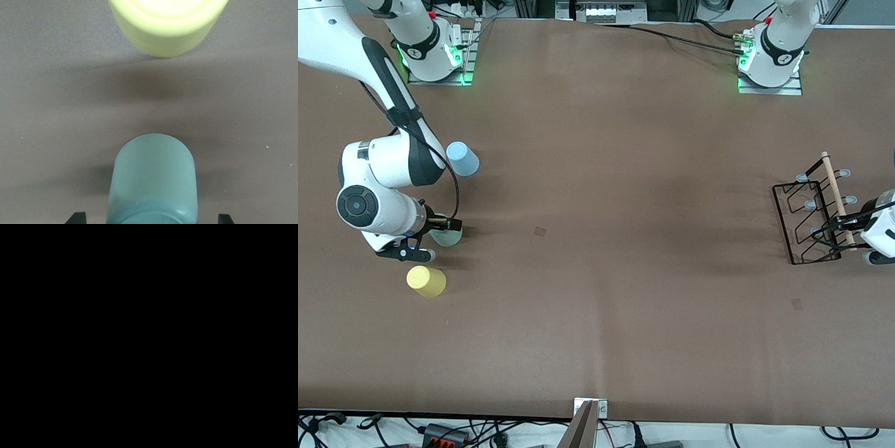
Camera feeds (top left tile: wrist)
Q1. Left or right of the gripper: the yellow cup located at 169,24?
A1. Should be right.

